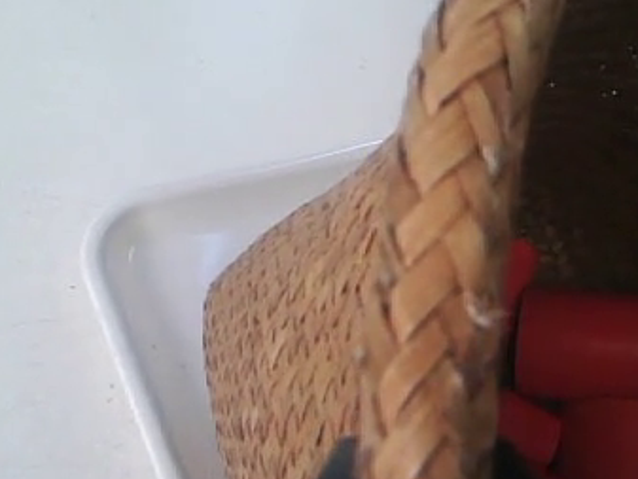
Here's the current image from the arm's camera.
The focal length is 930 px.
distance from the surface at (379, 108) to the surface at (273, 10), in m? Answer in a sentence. The estimated distance from the surface at (273, 10) to the surface at (379, 108) is 0.072m.
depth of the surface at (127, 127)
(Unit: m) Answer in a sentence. The surface at (127, 127) appears at a camera distance of 0.403m.
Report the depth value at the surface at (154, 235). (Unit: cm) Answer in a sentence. Relative to the camera, the surface at (154, 235) sits at a depth of 37.4cm.
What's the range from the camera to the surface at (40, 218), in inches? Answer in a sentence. The surface at (40, 218) sits 14.6in from the camera.
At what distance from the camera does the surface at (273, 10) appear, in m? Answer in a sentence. The z-distance from the camera to the surface at (273, 10) is 0.462m.
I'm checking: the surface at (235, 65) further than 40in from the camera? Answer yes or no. No
